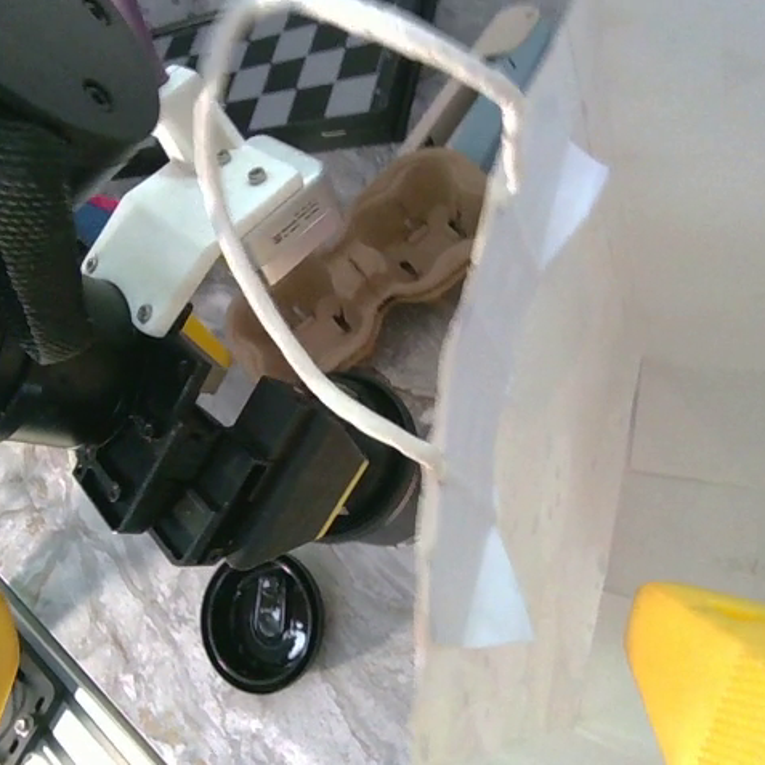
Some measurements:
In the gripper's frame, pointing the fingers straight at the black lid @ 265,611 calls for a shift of 3.3 cm to the left and 24.3 cm down.
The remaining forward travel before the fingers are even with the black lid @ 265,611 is 24.0 cm.
